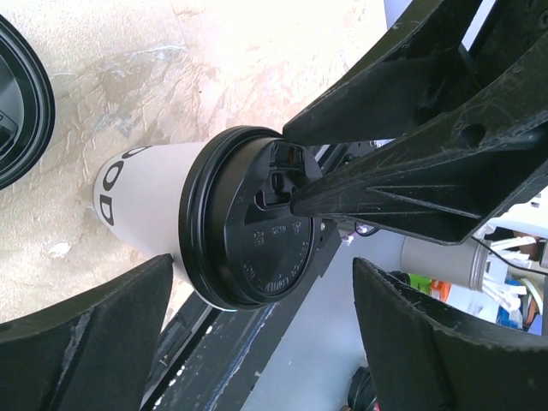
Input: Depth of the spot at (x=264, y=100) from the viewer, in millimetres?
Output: 318 mm.
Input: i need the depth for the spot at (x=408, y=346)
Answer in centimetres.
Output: 8.5 cm.
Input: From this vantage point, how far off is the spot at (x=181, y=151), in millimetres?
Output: 160 mm.
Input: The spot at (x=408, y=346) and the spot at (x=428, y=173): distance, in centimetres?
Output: 7.5 cm.
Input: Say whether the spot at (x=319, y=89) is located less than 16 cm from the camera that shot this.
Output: No.
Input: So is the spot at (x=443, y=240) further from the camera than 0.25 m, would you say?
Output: No.
